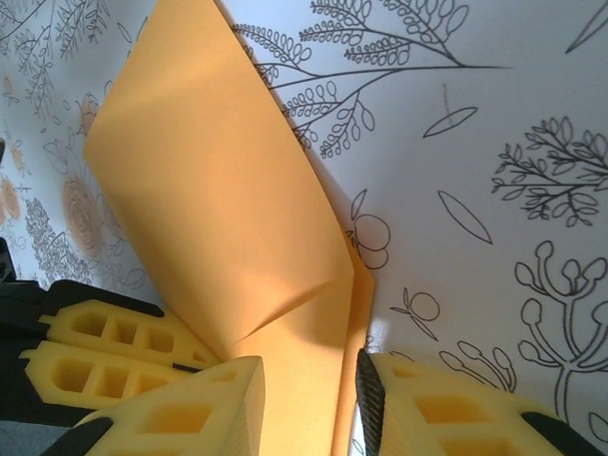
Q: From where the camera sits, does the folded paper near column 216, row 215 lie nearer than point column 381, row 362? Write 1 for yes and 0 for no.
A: 0
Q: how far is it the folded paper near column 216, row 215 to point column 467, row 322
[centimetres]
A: 8
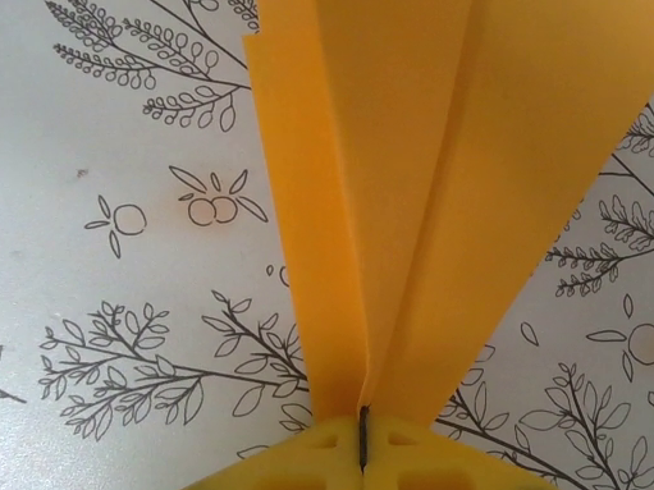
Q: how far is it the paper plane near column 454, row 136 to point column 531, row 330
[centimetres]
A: 4
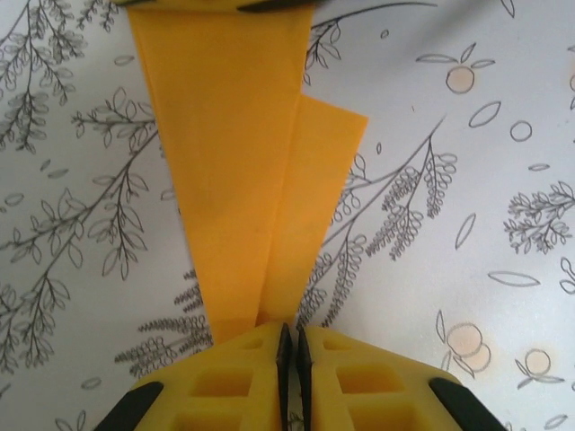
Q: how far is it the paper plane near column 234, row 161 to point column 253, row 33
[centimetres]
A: 4
